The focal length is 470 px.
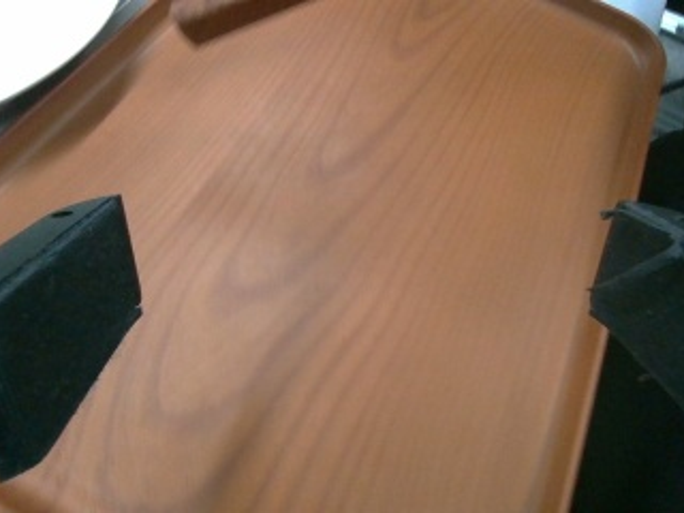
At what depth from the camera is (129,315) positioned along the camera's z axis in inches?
3.41

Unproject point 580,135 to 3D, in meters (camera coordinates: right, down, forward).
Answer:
(0.132, -0.067, 0.258)

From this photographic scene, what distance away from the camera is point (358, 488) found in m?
0.167

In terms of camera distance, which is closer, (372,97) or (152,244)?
(152,244)

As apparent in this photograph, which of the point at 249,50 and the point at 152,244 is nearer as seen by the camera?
the point at 152,244

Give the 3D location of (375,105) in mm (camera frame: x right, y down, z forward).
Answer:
(17, -79, 244)

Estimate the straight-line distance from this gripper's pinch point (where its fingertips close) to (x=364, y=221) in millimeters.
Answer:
107

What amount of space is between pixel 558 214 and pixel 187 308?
18.2 centimetres

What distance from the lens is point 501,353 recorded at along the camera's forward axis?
198 mm

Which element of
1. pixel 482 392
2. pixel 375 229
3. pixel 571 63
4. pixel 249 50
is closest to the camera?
pixel 482 392

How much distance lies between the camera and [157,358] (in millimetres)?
174

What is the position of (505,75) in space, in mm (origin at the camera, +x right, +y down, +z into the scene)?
(94, -104, 269)

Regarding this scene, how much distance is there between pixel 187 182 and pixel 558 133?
0.198 metres

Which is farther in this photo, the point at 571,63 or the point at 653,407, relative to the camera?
the point at 571,63

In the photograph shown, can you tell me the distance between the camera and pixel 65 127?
21.0cm

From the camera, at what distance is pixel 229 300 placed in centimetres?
18.8

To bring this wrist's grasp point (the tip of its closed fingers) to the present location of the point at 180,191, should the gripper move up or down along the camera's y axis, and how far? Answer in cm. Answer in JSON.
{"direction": "up", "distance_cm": 2.5}

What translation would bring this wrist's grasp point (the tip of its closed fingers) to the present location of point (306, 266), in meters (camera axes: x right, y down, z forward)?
(-0.018, 0.009, 0.092)

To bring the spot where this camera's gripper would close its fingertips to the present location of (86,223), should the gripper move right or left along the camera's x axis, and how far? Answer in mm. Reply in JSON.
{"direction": "left", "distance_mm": 44}

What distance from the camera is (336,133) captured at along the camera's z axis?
232mm

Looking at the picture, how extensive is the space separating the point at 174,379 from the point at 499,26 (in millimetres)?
272

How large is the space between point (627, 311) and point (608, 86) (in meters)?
0.253

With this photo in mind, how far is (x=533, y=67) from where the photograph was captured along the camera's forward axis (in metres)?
0.276

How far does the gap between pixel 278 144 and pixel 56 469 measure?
6.26 inches

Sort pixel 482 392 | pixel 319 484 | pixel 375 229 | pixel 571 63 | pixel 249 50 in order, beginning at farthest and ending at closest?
pixel 571 63, pixel 249 50, pixel 375 229, pixel 482 392, pixel 319 484

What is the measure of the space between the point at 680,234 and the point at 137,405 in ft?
0.551

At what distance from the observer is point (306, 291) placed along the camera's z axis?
0.639ft
